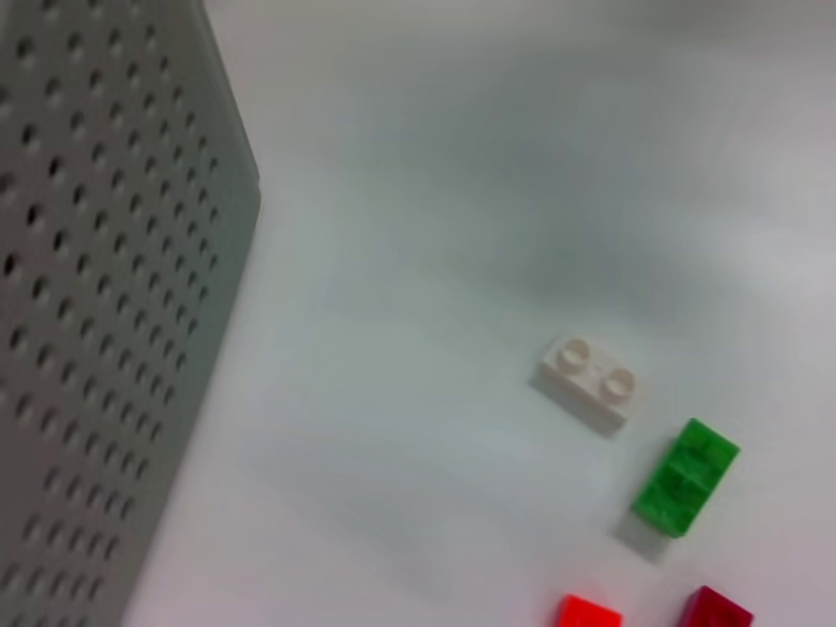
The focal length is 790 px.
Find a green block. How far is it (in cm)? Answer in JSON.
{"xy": [683, 482], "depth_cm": 23.2}
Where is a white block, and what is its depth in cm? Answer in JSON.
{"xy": [576, 365], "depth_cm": 24.4}
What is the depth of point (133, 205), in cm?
18.3
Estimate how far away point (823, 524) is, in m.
0.23
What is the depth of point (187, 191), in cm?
20.6
